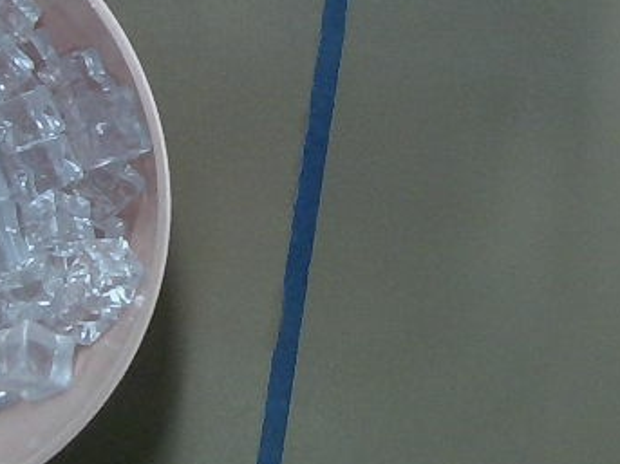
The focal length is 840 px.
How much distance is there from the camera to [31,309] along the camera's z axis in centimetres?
29.9

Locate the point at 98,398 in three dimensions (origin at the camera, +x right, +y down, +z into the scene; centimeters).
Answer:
(-6.6, 5.2, 26.0)

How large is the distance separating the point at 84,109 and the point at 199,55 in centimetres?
6.3

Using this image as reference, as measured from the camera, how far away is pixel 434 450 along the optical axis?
0.355 meters

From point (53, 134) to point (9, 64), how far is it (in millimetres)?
29

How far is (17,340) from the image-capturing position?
299 mm

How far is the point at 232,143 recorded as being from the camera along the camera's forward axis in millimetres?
343

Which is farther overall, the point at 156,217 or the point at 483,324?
the point at 483,324

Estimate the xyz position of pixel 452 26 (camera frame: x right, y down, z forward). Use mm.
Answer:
(58, -84, 340)

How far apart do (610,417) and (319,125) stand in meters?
0.172

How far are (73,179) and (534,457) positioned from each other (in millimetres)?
219

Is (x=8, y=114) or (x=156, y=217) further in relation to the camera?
(x=8, y=114)

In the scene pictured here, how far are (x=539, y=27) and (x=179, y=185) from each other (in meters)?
0.161

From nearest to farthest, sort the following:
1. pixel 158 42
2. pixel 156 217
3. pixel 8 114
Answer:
pixel 156 217 < pixel 8 114 < pixel 158 42

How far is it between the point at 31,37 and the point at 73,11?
3.1 cm

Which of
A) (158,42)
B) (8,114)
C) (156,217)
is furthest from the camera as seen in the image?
(158,42)

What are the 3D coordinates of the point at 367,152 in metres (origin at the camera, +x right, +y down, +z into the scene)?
(0.024, -0.033, 0.344)

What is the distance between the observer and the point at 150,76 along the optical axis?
0.340 meters

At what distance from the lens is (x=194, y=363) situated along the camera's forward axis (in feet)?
1.150

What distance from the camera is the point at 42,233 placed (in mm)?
297

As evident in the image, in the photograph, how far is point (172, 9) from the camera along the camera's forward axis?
1.111ft

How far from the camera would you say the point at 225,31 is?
0.340 meters

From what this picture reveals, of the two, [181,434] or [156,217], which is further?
[181,434]
